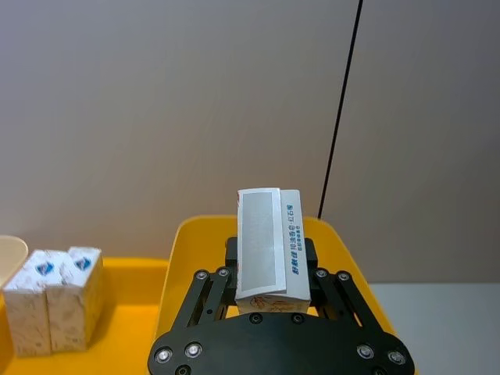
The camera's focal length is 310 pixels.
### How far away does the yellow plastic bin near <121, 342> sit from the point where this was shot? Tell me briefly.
36.0 cm.

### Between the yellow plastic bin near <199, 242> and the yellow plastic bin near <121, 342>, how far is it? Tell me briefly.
Around 14.8 cm.

